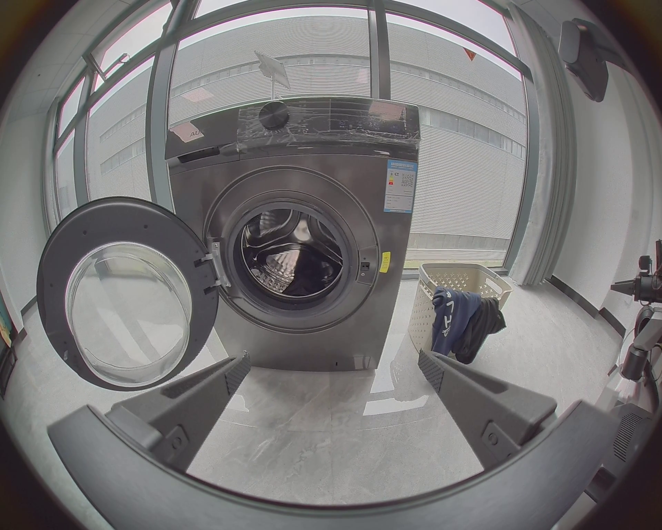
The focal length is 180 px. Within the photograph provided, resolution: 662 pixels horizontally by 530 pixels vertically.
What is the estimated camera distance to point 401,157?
1.047 ft

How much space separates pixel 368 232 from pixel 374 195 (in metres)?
0.086

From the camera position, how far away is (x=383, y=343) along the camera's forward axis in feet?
1.836

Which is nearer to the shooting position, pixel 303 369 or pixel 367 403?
pixel 367 403

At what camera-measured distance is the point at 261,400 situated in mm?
518

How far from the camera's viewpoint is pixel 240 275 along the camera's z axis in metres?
0.464

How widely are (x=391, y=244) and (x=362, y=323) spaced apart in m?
0.253

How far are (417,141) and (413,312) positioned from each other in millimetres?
689

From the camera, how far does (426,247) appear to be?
128.2cm

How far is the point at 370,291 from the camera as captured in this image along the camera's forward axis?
46.4cm

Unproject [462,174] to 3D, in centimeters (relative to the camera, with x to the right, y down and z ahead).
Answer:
(96.1, -65.3, 103.4)

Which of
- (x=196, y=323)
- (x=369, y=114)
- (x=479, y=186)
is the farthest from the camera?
(x=479, y=186)

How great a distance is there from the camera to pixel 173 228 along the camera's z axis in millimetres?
299

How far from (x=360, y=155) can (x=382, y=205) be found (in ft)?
0.371

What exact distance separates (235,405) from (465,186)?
1821 millimetres

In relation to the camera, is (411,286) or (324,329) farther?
(411,286)

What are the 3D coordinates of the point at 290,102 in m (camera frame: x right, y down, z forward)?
(-0.079, -0.319, 0.273)

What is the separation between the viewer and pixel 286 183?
352mm

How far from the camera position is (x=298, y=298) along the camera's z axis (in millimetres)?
555

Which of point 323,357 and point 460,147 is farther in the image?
point 460,147

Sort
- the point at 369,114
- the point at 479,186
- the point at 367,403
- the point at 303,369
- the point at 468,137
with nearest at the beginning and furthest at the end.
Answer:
the point at 369,114, the point at 367,403, the point at 303,369, the point at 468,137, the point at 479,186

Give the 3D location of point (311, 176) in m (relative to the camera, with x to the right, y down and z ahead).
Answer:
(-0.039, -0.180, 0.342)

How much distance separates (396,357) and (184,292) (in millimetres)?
791
